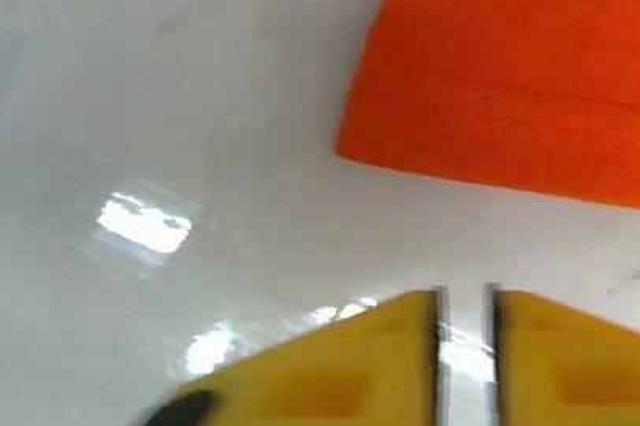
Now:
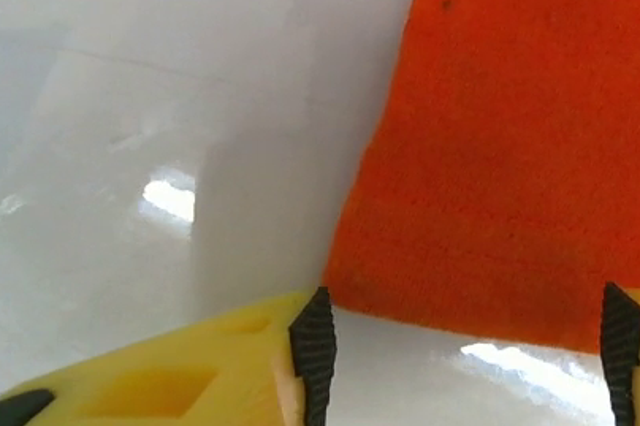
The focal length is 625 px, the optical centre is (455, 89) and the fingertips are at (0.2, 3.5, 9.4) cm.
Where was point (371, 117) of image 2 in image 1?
[372, 3]
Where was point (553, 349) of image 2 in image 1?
[524, 191]
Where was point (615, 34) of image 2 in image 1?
out of view
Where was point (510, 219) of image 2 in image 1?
[486, 84]
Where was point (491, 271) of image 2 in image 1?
[473, 127]
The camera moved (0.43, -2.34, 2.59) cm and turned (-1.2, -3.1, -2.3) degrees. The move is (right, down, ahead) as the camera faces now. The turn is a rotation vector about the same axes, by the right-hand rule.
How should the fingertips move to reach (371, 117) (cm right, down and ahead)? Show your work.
In image 1: (372, 3)
Lens distortion: small
With the camera's turn undone = (372, 3) rotated by (1.2, 3.1, 2.3) degrees = (410, -12)
Parallax in y = -12 - 117 = -129 px
Pixels from centre = -12 - 89 = -101 px
Depth = (focal length * move down - pixels from centre * move ahead) / parallax = (625 * (-2.34) - (-101) * 2.59) / (-129) = (-1462.5 - (-261.59)) / (-129) = -1200.91 / (-129) = 9.3 cm
Right of the camera = (x - centre x) * depth / focal length = (371 - 455) * 9.3 / 625 = -1.2 cm
Down from the camera = (y - centre y) * depth / focal length = (117 - 89) * 9.3 / 625 = 0.4 cm
From the fingertips = (right, down, depth) - fingertips = (-1.2, 0.4, 9.3) - (0.2, 3.5, 9.4) = (-1.4, -3.1, -0.1) cm
Would the fingertips close on that exact spot? no
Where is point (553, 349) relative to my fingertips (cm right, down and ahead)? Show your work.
In image 1: (524, 191)
Lens distortion: small
With the camera's turn undone = (524, 191) rotated by (1.2, 3.1, 2.3) degrees = (554, 182)
Parallax in y = 182 - 349 = -167 px
Pixels from centre = 182 - 89 = 93 px
Depth = (focal length * move down - pixels from centre * move ahead) / parallax = (625 * (-2.34) - 93 * 2.59) / (-167) = (-1462.5 - 240.87) / (-167) = -1703.37 / (-167) = 10.2 cm
Right of the camera = (x - centre x) * depth / focal length = (553 - 455) * 10.2 / 625 = 1.6 cm
Down from the camera = (y - centre y) * depth / focal length = (349 - 89) * 10.2 / 625 = 4.2 cm
From the fingertips = (right, down, depth) - fingertips = (1.6, 4.2, 10.2) - (0.2, 3.5, 9.4) = (1.4, 0.7, 0.8) cm
Would the fingertips close on that exact spot? maybe
